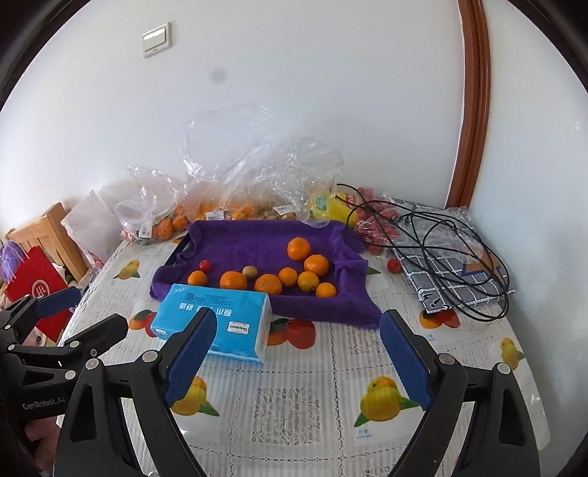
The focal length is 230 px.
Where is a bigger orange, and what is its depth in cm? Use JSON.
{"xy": [298, 247], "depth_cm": 40.5}
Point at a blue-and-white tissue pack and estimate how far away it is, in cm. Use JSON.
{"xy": [243, 313], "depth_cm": 26.4}
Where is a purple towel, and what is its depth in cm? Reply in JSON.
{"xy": [233, 246], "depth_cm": 46.8}
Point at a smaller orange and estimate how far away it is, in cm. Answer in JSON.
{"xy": [289, 275], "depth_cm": 36.0}
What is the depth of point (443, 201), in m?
0.583
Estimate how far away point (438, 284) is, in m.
0.329
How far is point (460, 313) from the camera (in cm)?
30.3
